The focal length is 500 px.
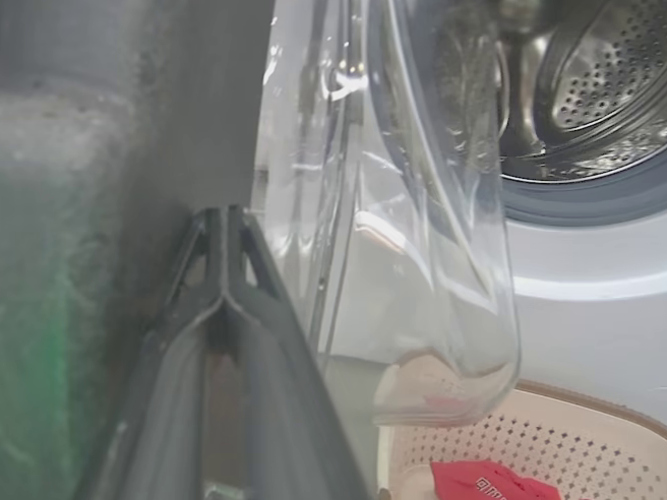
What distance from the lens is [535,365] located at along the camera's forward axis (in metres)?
0.66

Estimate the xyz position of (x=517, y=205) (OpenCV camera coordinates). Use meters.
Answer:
(0.189, -0.048, 0.572)

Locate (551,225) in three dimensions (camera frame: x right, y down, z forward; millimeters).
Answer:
(225, -28, 579)

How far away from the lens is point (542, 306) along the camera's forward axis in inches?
24.14

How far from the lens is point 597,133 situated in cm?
88.3

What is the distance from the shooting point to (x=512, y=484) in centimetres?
63.2

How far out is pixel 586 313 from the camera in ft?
2.00

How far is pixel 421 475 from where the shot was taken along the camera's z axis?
2.045ft

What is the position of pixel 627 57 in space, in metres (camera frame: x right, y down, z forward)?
(0.445, -0.296, 0.825)

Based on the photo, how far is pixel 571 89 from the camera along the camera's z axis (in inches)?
34.03

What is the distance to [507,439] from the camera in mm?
649

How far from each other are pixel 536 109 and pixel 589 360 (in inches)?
17.24

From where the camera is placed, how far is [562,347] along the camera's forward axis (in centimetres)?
64.0
